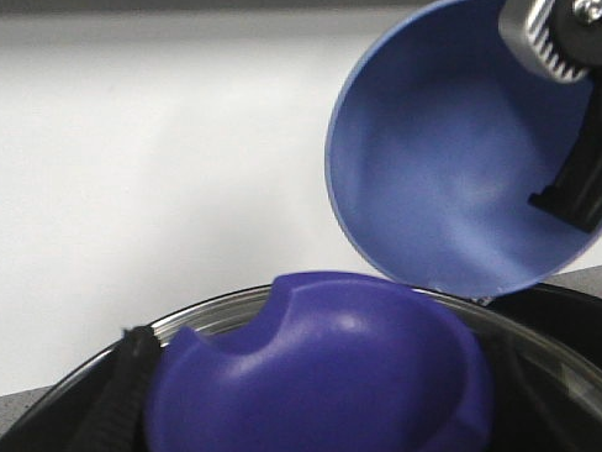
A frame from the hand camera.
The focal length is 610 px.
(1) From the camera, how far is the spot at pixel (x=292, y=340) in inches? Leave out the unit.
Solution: 4.4
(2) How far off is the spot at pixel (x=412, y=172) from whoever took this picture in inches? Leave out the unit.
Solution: 11.1
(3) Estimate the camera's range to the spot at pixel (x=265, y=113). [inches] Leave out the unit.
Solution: 18.2
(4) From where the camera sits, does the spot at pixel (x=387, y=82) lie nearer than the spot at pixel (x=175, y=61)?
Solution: yes
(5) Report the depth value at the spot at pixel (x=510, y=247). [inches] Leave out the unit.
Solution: 10.6
